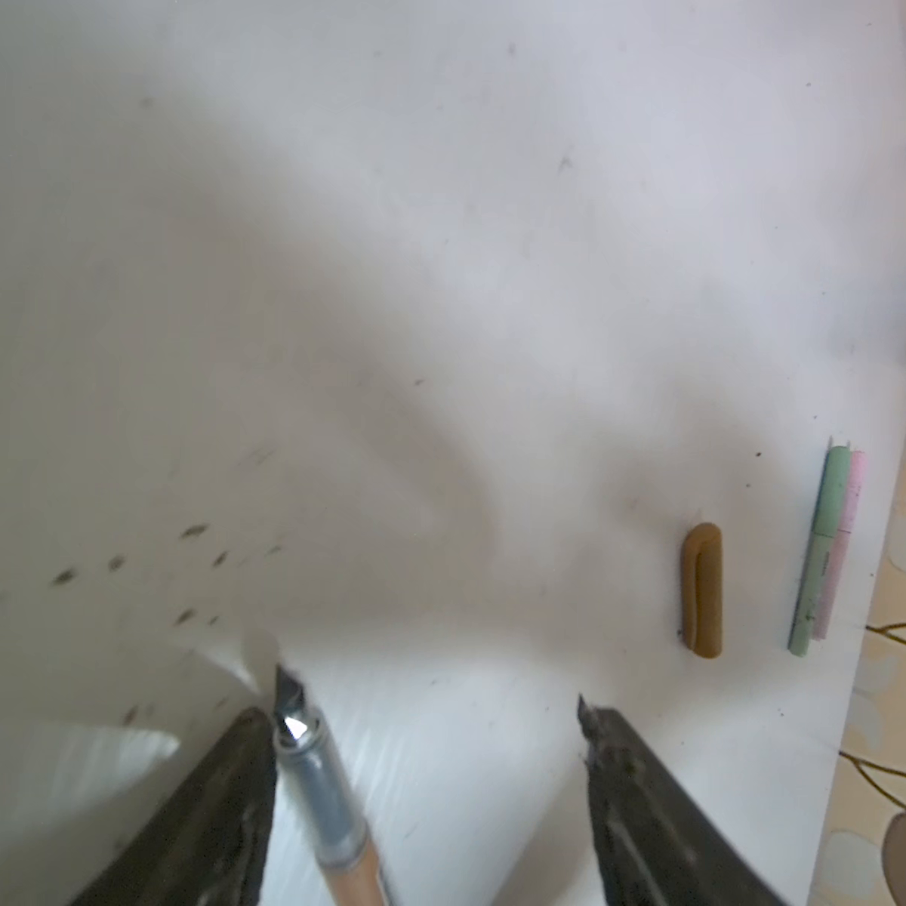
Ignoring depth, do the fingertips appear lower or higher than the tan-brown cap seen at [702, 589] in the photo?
lower
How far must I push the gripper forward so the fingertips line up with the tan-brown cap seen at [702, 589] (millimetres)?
105 millimetres
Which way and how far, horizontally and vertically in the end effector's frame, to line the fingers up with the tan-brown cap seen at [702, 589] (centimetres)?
right: 11.7 centimetres and down: 5.7 centimetres
